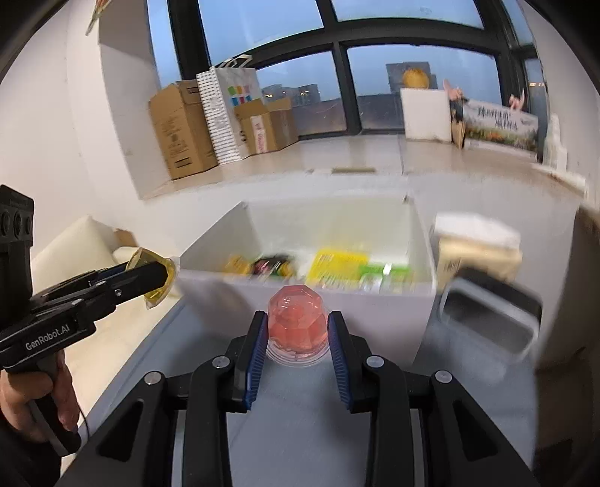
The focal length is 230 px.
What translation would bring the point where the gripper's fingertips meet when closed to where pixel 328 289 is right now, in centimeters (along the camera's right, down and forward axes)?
(2.4, -1.3, 4.7)

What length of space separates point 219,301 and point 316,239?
8.36 inches

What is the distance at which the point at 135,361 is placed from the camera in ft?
0.916

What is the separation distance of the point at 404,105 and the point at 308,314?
752mm

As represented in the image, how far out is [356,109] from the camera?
77.0 cm

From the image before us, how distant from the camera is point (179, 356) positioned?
28.2 cm

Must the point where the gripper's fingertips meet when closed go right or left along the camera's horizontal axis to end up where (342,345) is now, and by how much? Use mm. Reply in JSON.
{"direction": "right", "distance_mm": 17}

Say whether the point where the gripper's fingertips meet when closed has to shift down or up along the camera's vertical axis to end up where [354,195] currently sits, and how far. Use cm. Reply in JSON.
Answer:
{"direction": "up", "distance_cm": 13.1}

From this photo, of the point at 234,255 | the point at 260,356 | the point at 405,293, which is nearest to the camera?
the point at 260,356

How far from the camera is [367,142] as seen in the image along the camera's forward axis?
2.081 ft

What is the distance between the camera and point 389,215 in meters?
0.325

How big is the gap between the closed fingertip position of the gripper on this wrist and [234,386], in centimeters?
6.7

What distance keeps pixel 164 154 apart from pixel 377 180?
865mm

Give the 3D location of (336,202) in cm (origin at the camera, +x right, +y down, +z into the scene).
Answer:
(6.3, -8.7, 34.4)

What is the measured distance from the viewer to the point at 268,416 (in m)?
0.200

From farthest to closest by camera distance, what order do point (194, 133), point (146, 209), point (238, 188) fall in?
point (146, 209)
point (194, 133)
point (238, 188)

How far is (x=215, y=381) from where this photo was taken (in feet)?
0.212

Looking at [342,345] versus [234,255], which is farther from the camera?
[234,255]

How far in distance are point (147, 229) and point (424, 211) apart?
99.0 cm

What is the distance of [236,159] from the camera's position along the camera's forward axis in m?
0.784

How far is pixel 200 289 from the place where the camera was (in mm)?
239

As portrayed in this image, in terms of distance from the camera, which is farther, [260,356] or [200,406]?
[260,356]

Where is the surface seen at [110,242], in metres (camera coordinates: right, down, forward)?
(-1.098, -0.099, 1.035)

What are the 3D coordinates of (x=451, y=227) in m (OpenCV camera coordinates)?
(0.189, -0.039, 0.233)

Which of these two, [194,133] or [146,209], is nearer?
[194,133]

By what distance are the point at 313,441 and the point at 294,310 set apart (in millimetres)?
165

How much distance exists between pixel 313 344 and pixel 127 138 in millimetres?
987
